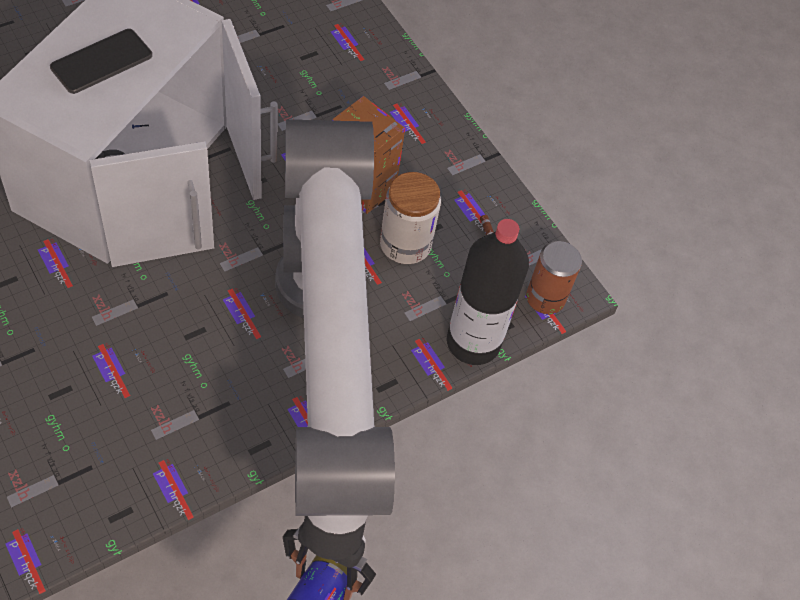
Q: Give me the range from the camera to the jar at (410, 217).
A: About 1.78 meters
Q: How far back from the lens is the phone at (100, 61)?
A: About 1.71 meters
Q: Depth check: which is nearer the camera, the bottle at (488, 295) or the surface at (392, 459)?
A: The surface at (392, 459)
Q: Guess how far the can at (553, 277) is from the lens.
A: About 1.77 meters
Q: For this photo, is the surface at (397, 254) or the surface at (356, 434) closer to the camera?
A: The surface at (356, 434)
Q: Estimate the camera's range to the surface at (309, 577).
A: About 1.48 meters
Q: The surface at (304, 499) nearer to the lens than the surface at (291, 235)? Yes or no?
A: Yes
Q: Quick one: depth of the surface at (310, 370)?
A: About 1.36 meters
